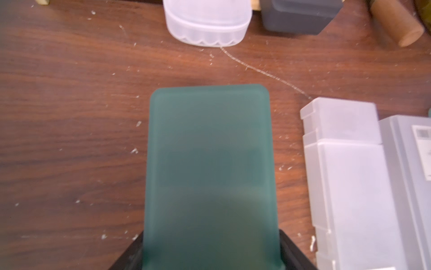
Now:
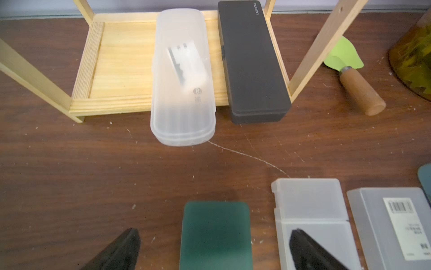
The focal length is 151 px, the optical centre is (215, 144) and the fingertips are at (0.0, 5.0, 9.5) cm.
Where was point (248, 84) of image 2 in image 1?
out of view
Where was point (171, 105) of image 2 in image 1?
out of view
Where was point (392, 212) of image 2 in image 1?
[418, 138]
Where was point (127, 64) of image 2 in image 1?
out of view
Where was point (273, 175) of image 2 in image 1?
[302, 102]
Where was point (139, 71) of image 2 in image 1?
out of view
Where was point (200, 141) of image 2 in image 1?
[229, 41]
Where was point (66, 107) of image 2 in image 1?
out of view
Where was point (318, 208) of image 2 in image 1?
[354, 130]
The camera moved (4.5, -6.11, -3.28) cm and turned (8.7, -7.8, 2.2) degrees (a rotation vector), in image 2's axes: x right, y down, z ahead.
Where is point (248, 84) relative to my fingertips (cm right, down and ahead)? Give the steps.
Match in image 1: out of view, so can't triangulate
Depth by eye: about 18.3 cm
Right of the camera: about 3.9 cm
Down from the camera: about -6.7 cm
Offset = (right, down, depth) - fingertips = (3.9, -6.7, 18.3) - (0.0, 5.0, 9.5) = (3.9, -11.7, 8.8) cm
Between the fingers? no
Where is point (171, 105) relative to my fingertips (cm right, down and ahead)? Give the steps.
Match in image 1: out of view, so can't triangulate
Depth by eye: about 17.8 cm
Right of the camera: about -5.2 cm
Down from the camera: about -4.2 cm
Offset = (right, down, depth) - fingertips = (-5.2, -4.2, 17.8) - (0.0, 5.0, 9.5) = (-5.2, -9.2, 8.3) cm
Between the fingers? no
